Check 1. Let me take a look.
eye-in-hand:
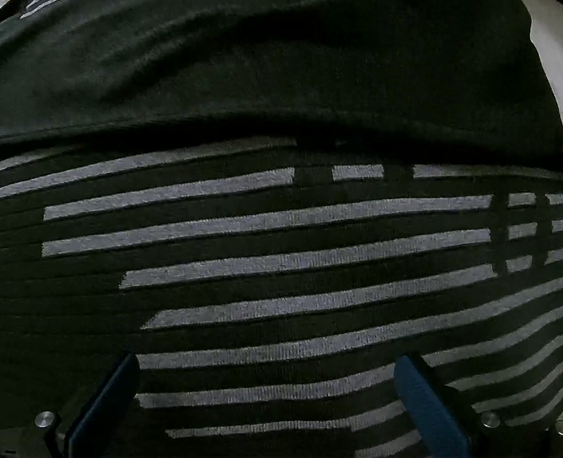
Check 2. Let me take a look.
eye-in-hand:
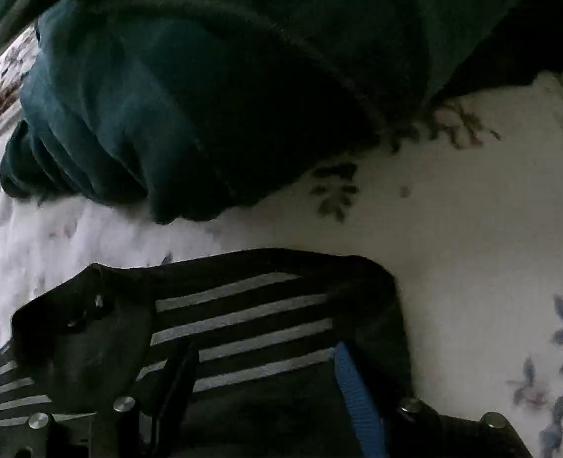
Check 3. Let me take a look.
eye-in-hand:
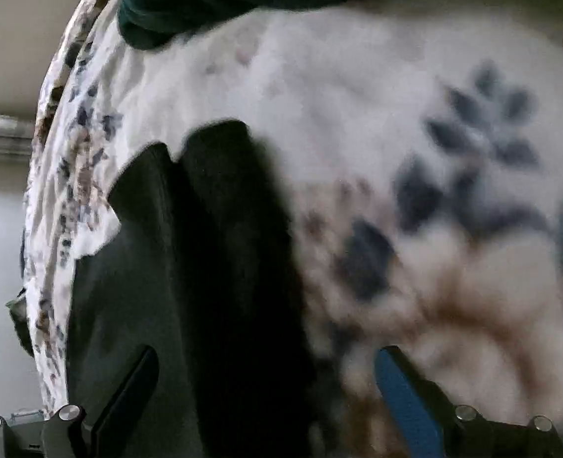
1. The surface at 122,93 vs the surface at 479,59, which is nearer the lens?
the surface at 479,59
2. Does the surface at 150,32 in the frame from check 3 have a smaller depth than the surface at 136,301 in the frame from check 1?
no
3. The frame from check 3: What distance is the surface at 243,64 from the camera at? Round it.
16 cm
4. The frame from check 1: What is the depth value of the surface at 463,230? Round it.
13 cm
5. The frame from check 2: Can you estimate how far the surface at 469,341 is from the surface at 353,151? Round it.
17 cm
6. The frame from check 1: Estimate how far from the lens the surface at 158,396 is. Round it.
10 cm
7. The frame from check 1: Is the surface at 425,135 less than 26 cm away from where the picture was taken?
yes
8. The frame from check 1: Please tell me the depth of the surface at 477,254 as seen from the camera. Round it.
13 cm
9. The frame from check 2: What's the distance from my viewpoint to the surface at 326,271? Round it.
19 cm
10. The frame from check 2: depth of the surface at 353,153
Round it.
23 cm
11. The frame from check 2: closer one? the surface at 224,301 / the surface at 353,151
the surface at 224,301
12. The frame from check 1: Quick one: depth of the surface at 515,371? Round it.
12 cm
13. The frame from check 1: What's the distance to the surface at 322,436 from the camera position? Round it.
10 cm
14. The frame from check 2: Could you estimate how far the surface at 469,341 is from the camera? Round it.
17 cm
